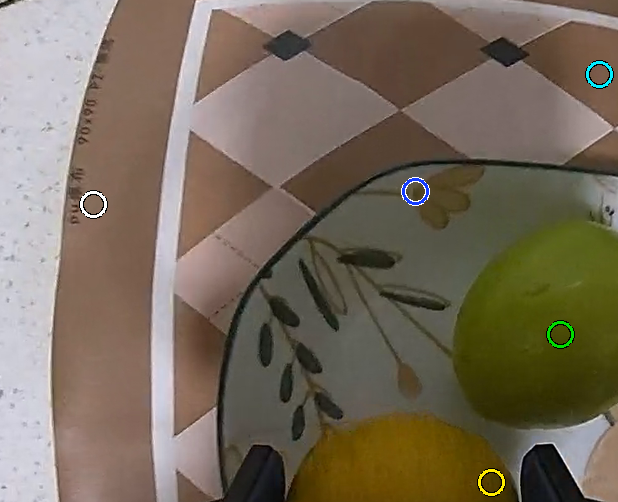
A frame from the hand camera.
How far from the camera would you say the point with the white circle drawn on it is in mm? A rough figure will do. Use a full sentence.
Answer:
Measured from the camera, the point with the white circle drawn on it is 181 mm away.
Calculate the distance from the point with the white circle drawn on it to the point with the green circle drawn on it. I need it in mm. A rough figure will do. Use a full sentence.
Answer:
Going straight from the point with the white circle drawn on it to the point with the green circle drawn on it covers 162 mm.
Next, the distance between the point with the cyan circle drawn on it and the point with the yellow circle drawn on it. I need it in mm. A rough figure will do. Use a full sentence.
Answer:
Straight-line distance, the point with the cyan circle drawn on it to the point with the yellow circle drawn on it: 165 mm.
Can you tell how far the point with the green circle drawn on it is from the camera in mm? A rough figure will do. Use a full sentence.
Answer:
Seen from the camera, the point with the green circle drawn on it lies at a depth of 103 mm.
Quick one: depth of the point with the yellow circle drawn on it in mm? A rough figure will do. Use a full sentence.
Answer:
The point with the yellow circle drawn on it has a depth from the camera of 87 mm.
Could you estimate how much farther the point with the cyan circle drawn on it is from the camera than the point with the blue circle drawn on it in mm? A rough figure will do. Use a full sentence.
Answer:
The distance from the camera to the point with the cyan circle drawn on it minus the distance to the point with the blue circle drawn on it comes out to 27 mm.
